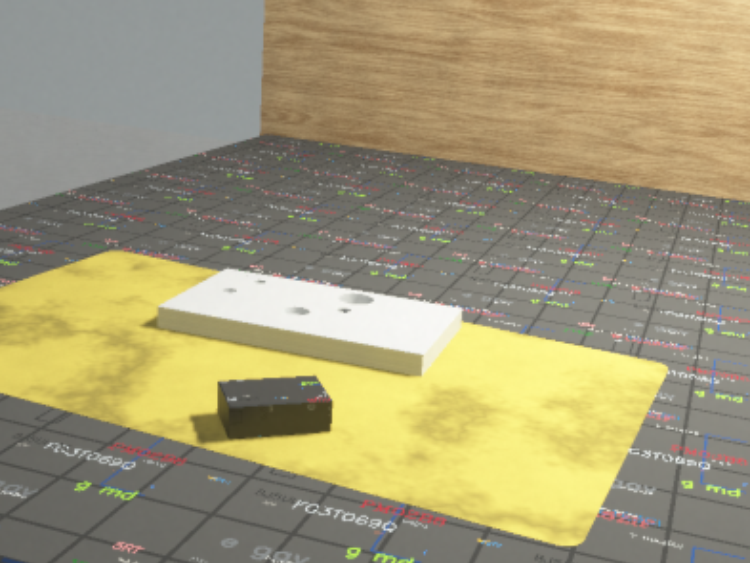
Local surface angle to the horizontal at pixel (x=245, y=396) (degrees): 1
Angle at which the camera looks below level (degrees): 17
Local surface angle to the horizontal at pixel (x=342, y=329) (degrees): 1
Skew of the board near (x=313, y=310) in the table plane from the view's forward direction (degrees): 73
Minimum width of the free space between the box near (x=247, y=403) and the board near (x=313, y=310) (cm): 8
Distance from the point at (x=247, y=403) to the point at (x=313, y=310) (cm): 20
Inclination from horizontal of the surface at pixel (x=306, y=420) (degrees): 90
